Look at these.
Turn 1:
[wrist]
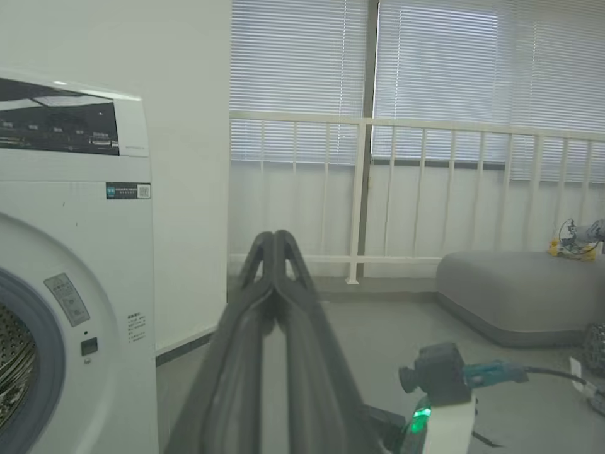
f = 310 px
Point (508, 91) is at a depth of 194 centimetres.
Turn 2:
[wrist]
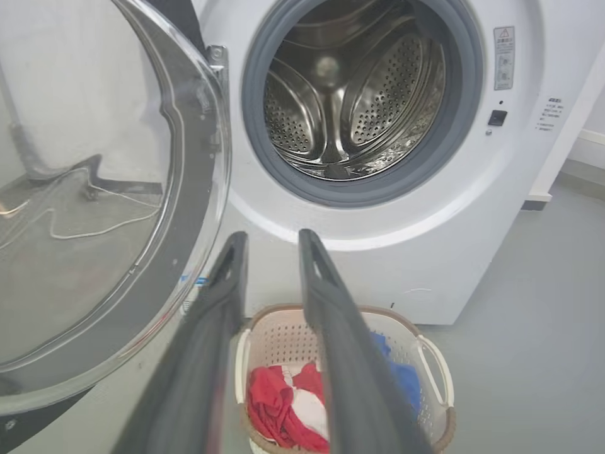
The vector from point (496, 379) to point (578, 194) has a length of 125 centimetres.
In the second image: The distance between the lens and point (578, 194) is 142 centimetres.
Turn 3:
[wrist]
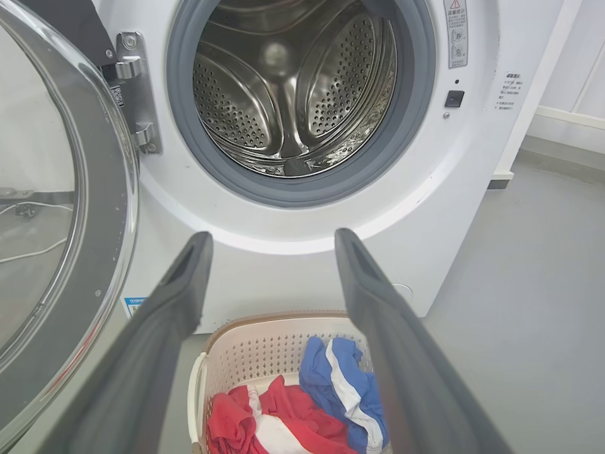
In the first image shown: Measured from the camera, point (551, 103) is 196 centimetres away.
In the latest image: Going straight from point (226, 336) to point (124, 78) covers 38 centimetres.
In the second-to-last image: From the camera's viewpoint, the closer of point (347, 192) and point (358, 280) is point (347, 192).
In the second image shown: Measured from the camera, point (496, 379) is 64 centimetres away.
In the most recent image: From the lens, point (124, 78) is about 31 centimetres away.
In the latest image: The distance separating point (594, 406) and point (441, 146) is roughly 58 centimetres.
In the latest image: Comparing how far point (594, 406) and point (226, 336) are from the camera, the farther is point (594, 406).
